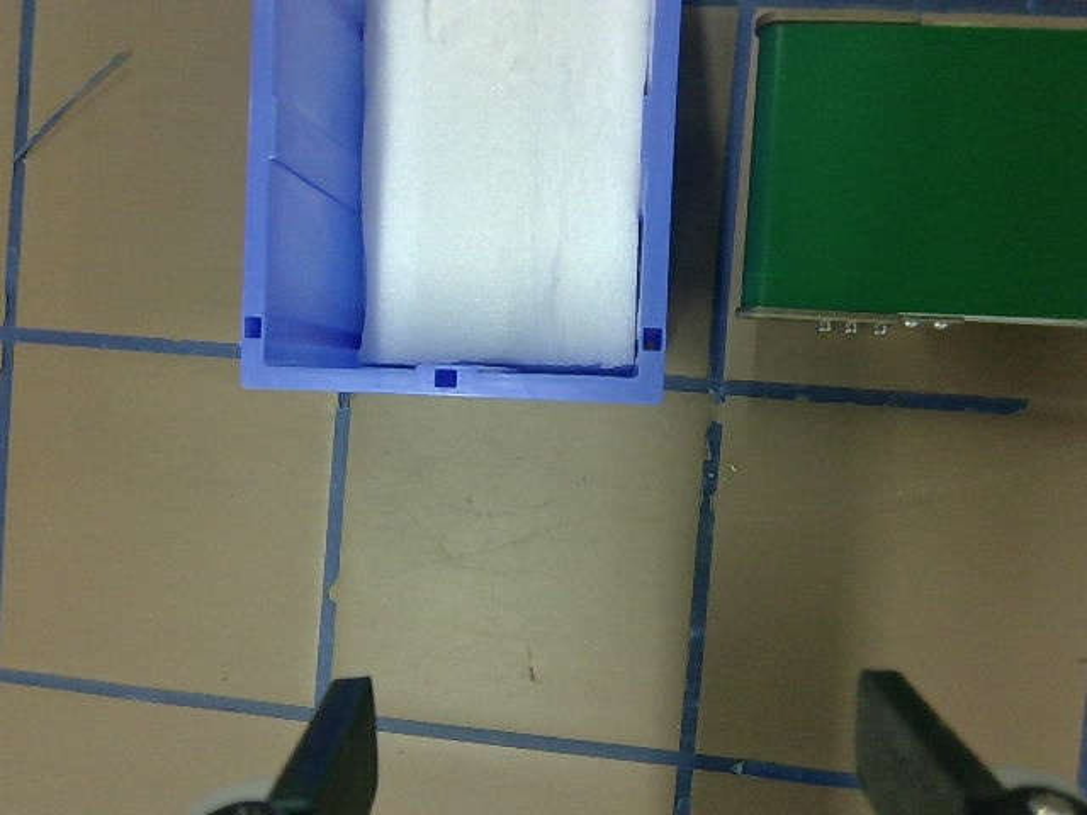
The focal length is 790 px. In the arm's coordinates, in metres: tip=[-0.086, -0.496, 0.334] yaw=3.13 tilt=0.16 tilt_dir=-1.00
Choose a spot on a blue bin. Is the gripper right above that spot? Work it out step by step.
Blue bin: at (303, 304)
Going straight down, the gripper lands at: (620, 510)
Gap right in the image ≈ -0.163 m
Gap up in the image ≈ 0.122 m
Image right, in the arm's axes = (cos(yaw), sin(yaw)) = (cos(3.13), sin(3.13)) = (-1.000, 0.012)
Image up, in the arm's axes = (-sin(yaw), cos(yaw)) = (-0.012, -1.000)
Move = gap right * image right + gap up * image up = -0.163 * (-1.000, 0.012) + 0.122 * (-0.012, -1.000) = (0.162, -0.124) m
Target = tip + move = (-0.086, -0.496) + (0.162, -0.124) = (0.076, -0.620) m
Length of the move = sqrt(0.162^2 + (-0.124)^2) = 0.204 m
Lined up (within 0.02 m)? 0.204 >= 0.02, so no
